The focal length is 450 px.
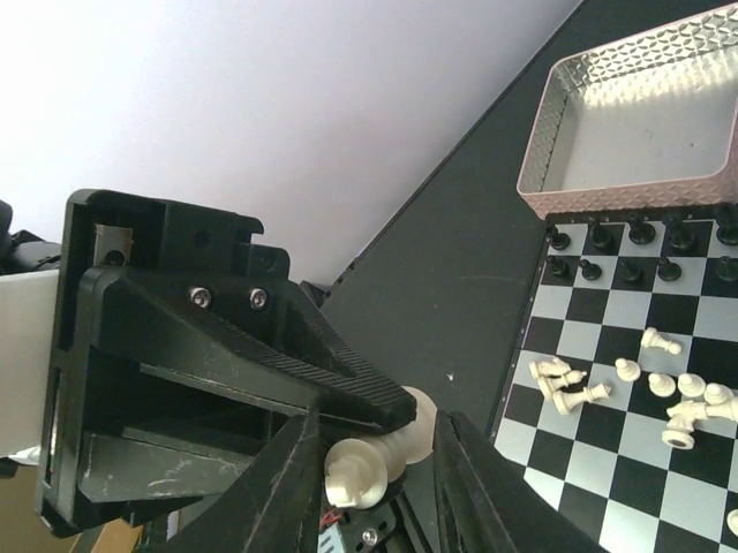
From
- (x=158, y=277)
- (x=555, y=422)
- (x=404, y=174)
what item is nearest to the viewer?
(x=158, y=277)

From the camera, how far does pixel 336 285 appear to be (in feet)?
2.320

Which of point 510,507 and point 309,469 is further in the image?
point 309,469

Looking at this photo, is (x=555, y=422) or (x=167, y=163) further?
(x=167, y=163)

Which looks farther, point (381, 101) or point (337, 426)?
point (381, 101)

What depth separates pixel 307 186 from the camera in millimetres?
648

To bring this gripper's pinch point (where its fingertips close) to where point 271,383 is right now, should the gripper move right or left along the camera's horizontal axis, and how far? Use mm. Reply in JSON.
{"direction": "left", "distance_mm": 24}

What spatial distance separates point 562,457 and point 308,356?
0.980 ft

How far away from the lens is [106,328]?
0.114 metres

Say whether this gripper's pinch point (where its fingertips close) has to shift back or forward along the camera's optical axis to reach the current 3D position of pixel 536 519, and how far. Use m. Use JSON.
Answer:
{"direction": "back", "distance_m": 0.043}

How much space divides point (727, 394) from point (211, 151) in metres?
0.568

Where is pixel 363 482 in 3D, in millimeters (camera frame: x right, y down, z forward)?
(0, 39, 86)

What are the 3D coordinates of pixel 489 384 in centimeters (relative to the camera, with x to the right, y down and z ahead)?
(12.1, 10.3, 43.5)

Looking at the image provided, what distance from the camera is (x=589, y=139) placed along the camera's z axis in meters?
0.470

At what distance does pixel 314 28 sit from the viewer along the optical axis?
0.536 m

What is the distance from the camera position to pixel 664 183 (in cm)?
35.0

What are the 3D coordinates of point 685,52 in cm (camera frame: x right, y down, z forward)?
(30.5, -21.4, 42.4)

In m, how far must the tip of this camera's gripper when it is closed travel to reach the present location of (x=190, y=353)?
0.048

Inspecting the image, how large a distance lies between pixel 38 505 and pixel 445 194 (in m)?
0.539

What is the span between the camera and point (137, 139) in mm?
537

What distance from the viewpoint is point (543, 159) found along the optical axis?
481 mm

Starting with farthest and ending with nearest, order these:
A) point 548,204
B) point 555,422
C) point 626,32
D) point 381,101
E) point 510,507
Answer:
point 381,101
point 626,32
point 548,204
point 555,422
point 510,507

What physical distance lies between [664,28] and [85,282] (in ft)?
1.684

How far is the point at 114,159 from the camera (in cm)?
54.1

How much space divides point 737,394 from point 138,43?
0.621 meters

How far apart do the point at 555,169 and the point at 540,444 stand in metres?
0.284

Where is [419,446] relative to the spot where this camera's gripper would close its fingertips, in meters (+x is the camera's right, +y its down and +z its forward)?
(0.010, 0.006, 0.009)
